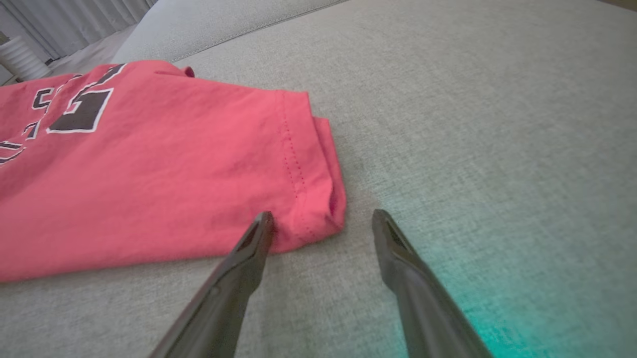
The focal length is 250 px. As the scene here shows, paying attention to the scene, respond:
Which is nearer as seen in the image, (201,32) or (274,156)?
(274,156)

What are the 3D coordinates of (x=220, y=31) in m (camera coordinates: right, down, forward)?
(-0.177, -0.303, 0.434)

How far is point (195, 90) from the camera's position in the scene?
146 millimetres

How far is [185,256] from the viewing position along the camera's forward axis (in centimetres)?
10.3

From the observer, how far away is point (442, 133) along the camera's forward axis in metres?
0.116

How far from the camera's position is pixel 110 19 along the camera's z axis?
8.411 feet

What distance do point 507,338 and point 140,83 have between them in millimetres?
225

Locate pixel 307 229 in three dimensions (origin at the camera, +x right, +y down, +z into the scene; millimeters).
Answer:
(-4, 12, 96)

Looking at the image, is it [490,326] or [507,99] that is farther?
[507,99]

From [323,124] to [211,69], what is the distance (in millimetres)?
162

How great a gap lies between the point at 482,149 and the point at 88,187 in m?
0.194

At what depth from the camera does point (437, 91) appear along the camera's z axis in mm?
134

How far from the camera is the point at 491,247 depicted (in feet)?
0.281

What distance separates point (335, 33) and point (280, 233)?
19.6cm

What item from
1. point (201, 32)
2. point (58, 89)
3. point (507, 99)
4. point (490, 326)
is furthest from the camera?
point (201, 32)

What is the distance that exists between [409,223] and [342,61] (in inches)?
5.30

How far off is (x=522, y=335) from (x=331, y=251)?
0.214 ft

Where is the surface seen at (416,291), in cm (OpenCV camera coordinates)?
(2.8, 2.6, 6.9)

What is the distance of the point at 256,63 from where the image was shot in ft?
0.661

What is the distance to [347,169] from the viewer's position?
11.5 cm

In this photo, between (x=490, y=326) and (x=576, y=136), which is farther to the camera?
(x=576, y=136)

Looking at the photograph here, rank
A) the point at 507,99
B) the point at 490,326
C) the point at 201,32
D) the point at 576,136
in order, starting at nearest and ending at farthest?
1. the point at 490,326
2. the point at 576,136
3. the point at 507,99
4. the point at 201,32

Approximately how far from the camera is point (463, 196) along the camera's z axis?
0.319 ft
